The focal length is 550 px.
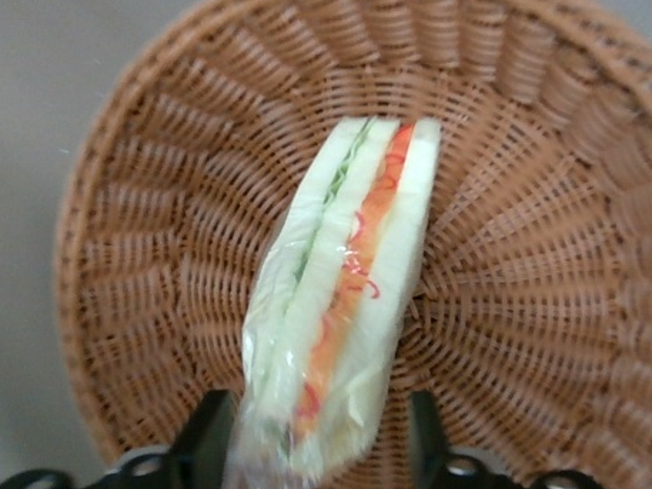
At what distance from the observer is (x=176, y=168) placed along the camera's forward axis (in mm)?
276

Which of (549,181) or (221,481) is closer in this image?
(221,481)

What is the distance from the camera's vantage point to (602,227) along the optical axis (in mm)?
235

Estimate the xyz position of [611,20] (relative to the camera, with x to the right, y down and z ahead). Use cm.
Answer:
(10.2, -8.0, 19.0)

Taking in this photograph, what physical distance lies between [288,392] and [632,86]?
6.40 inches

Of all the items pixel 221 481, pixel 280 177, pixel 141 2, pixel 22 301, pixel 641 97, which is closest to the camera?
pixel 221 481

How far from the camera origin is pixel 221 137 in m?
0.28

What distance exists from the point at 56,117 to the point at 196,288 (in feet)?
0.42

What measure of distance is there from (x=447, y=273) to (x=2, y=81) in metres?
0.27

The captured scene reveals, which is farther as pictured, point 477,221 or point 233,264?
point 233,264

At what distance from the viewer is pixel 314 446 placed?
0.600 ft

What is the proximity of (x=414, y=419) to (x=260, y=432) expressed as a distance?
0.06 metres

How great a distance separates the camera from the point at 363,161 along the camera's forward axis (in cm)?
22.8

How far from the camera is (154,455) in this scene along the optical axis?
121 mm

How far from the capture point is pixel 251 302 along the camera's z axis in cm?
21.1

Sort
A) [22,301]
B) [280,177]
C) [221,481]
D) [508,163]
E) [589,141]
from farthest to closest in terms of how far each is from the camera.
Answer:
[22,301] > [280,177] > [508,163] > [589,141] > [221,481]

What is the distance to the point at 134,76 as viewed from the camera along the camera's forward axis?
242 mm

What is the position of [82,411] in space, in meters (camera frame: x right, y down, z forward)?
(-0.115, 0.079, 0.269)

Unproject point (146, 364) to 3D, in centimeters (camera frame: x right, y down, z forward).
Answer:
(-9.0, 6.0, 28.5)

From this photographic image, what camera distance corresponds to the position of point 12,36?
0.32 m

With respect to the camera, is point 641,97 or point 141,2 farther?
point 141,2

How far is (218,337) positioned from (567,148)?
0.19m

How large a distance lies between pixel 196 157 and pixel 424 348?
0.481ft
